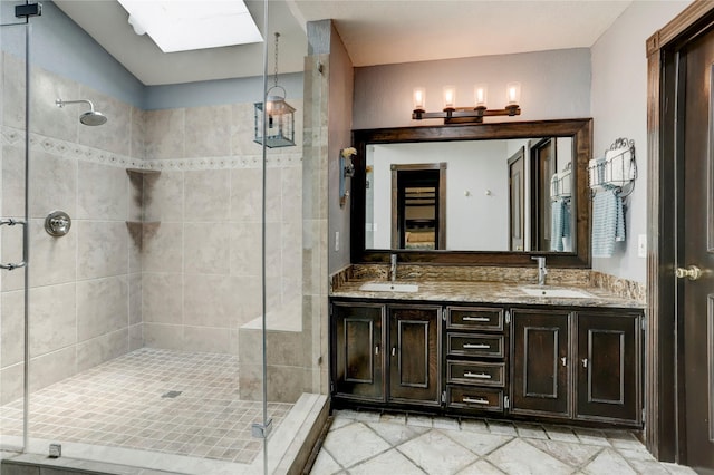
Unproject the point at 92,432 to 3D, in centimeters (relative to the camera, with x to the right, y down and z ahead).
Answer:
(-133, 98, 176)

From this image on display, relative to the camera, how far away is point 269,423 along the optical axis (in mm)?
1800

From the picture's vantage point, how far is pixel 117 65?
7.36 feet

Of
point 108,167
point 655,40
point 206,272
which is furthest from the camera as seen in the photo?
point 206,272

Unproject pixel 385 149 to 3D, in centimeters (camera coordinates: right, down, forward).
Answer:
(23, -72, 288)

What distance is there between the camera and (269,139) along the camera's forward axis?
2367 mm

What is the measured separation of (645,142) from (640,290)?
2.74 feet

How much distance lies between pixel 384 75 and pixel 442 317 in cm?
197

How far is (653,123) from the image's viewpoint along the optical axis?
1.87 meters

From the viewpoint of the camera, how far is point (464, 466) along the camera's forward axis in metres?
1.80

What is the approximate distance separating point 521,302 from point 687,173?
3.45ft

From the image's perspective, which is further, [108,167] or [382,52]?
[382,52]

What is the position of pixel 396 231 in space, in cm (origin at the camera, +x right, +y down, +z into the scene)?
(32, -5, 286)

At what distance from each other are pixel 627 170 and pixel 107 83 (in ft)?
10.6

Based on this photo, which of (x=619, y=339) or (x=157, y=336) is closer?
(x=619, y=339)

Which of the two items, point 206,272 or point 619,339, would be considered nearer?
point 619,339

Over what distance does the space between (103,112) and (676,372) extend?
362 centimetres

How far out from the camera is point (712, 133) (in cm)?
164

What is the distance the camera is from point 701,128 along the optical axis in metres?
1.70

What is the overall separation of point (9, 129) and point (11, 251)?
0.64m

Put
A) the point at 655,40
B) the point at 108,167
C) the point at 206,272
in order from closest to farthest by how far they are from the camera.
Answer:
the point at 655,40
the point at 108,167
the point at 206,272

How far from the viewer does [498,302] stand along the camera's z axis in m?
2.15

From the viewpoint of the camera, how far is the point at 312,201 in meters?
2.34
